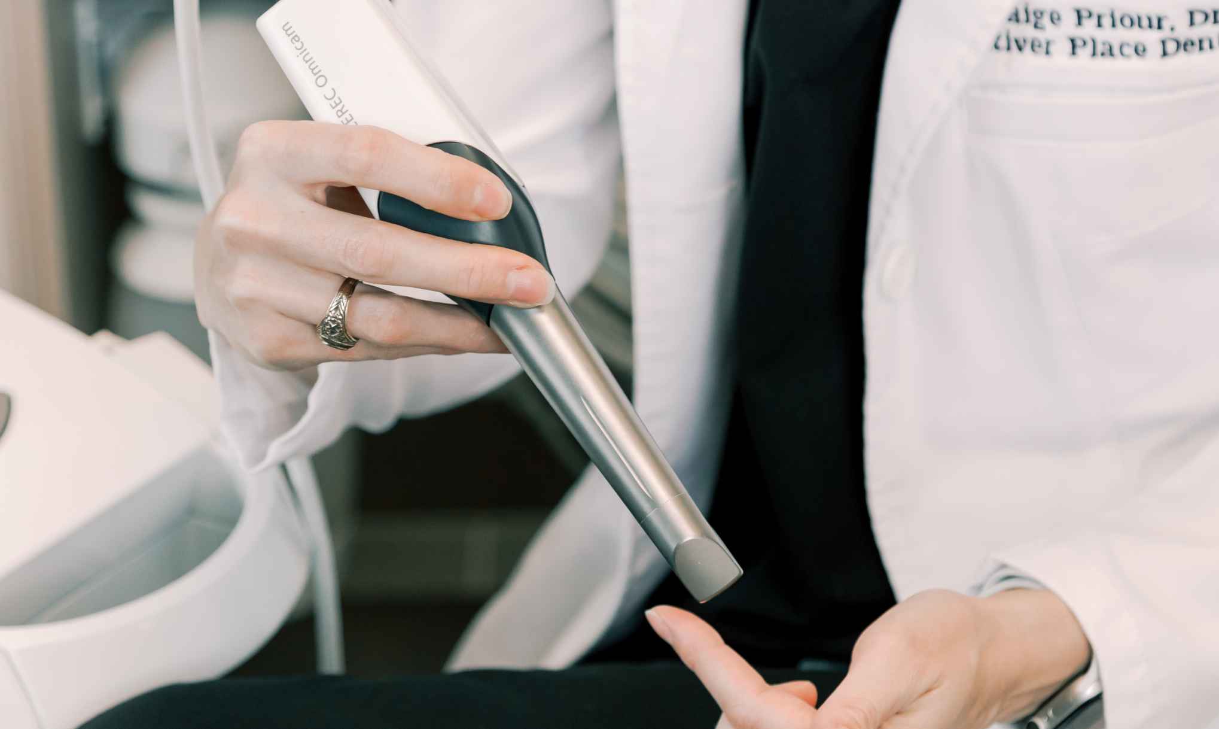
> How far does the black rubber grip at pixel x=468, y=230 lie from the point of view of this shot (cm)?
43 centimeters
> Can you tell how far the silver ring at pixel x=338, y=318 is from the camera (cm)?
46 centimeters
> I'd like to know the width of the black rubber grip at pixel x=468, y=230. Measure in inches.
2 inches
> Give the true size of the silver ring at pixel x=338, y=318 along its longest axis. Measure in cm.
2 centimeters
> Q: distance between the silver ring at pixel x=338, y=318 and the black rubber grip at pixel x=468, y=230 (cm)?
5 centimeters
